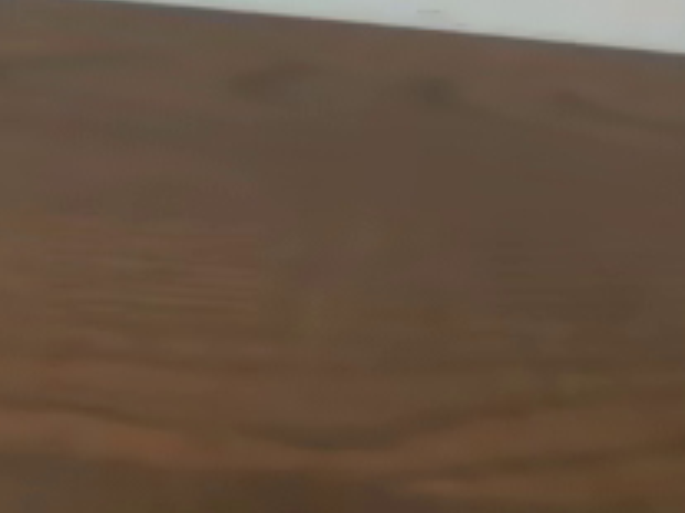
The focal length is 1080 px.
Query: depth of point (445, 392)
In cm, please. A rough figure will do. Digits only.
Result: 37
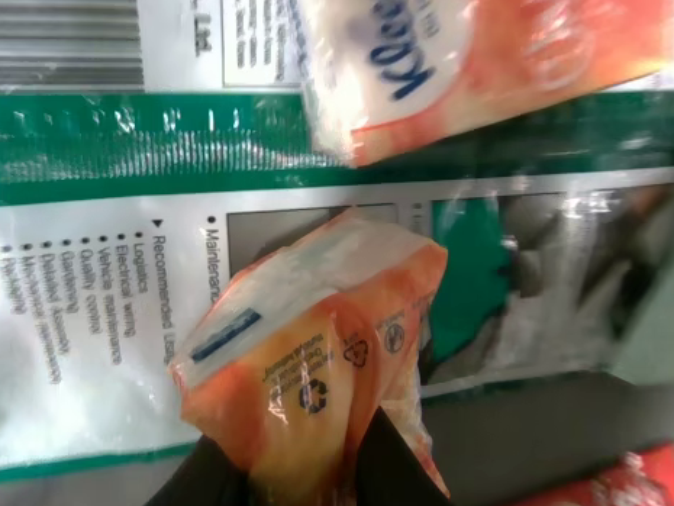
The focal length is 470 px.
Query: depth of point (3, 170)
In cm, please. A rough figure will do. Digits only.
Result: 8
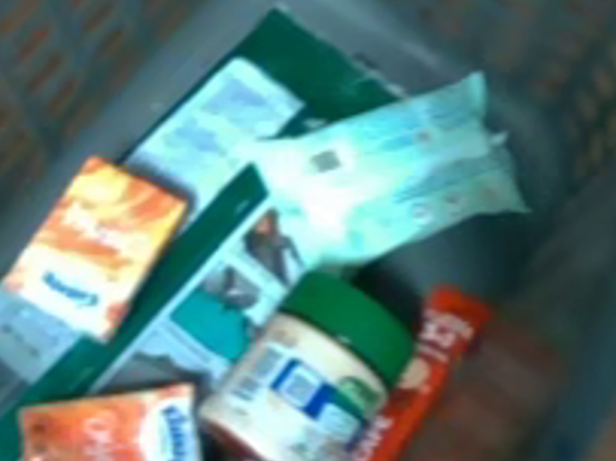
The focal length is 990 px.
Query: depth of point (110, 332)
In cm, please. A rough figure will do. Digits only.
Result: 48
